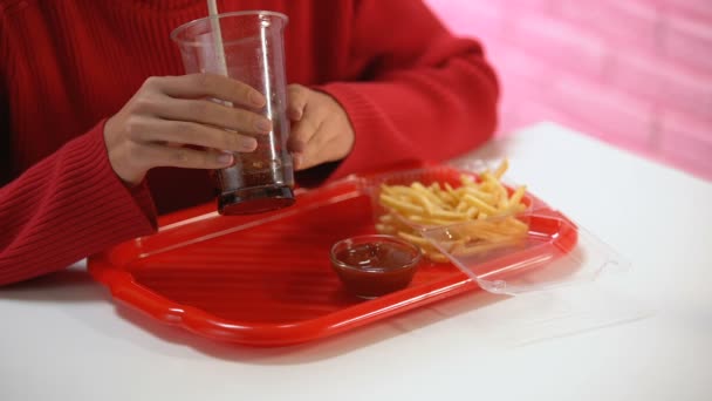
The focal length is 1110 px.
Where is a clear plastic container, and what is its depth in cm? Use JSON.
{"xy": [495, 252], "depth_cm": 86.5}
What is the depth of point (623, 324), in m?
0.809
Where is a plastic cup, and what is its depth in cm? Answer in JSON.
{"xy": [267, 76], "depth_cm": 81.6}
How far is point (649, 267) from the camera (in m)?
0.890
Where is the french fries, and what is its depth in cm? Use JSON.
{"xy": [456, 212], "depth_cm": 89.9}
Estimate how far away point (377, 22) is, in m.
1.177
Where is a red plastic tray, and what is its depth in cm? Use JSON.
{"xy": [267, 272], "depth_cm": 89.0}
